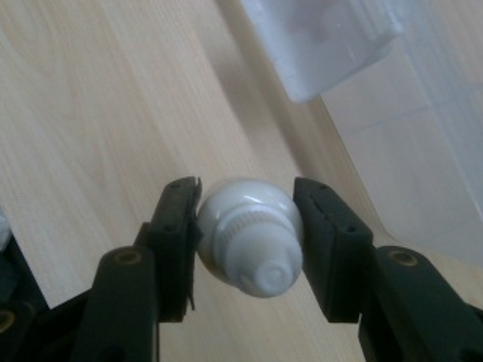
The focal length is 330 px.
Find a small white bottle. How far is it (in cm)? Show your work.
Pixel: (248, 220)
Endpoints: (201, 238), (301, 238)
Size in pixels = 301 - 201 = 100 px
True size ≈ 2.6 cm
Depth = focal length · true size / size in pixels = 330 · 2.6 / 100 = 8.6 cm
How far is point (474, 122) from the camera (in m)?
0.226
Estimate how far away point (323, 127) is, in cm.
21.8
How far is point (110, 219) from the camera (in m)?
0.206
